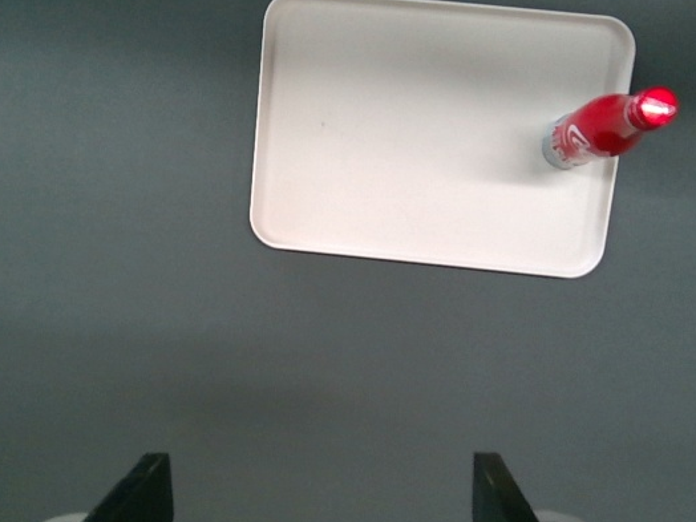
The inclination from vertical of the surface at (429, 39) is 90°.
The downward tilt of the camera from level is 85°.
